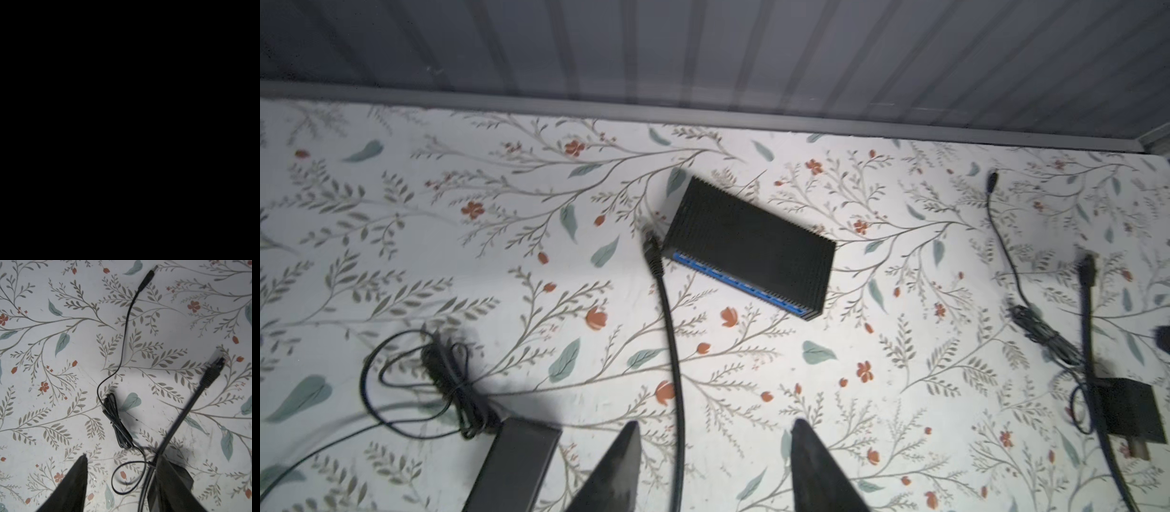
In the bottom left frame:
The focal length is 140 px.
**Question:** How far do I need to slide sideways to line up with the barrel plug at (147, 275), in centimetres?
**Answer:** right: 3.7

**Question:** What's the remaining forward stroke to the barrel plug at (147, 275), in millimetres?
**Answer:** 162

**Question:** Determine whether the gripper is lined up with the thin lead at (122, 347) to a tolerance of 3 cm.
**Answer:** nope

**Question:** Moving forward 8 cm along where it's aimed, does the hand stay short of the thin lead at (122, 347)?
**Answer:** yep

